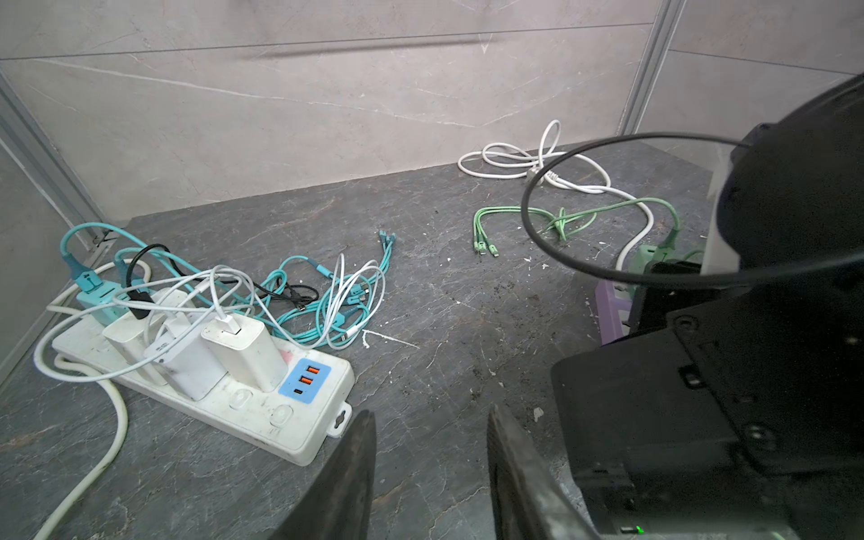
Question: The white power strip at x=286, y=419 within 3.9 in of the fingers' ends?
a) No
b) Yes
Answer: a)

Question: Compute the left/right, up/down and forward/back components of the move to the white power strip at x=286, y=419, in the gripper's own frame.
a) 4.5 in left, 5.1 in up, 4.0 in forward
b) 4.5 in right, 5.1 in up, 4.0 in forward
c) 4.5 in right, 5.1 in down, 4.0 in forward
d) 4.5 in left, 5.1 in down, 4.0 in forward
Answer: d)

